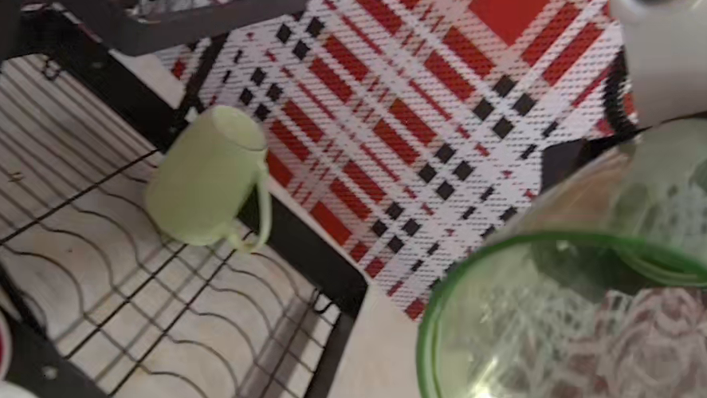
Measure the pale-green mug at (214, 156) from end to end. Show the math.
Actual size ≈ 12.3 cm
Edge pixels: (202, 245), (222, 105)
Size in pixels = √((222 − 202)² + (245 − 105)²) = 141 px
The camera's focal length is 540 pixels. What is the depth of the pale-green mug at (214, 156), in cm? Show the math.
Depth = focal length × actual size / size in pixels = 540 × 12.3 / 141 = 47.1 cm
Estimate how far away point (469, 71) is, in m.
0.641
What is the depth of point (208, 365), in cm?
44.8
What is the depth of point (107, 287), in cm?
43.7
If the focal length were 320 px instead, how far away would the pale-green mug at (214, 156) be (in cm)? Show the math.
Depth = focal length × actual size / size in pixels = 320 × 12.3 / 141 = 27.9 cm
